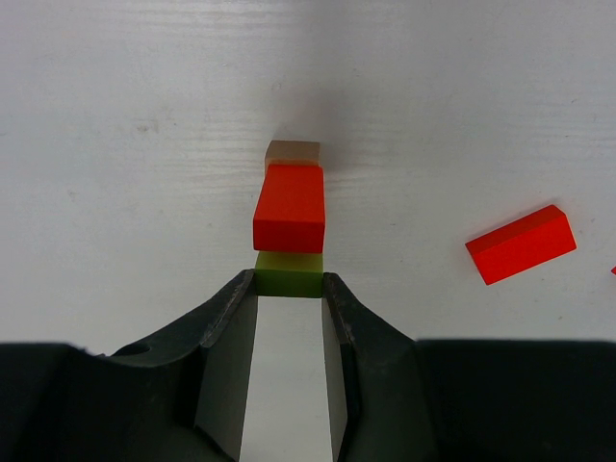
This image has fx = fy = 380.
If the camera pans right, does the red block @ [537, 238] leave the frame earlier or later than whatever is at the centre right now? Later
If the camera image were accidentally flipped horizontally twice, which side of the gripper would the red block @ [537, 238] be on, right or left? Right
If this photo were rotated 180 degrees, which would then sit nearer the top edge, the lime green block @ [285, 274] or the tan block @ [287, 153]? The lime green block
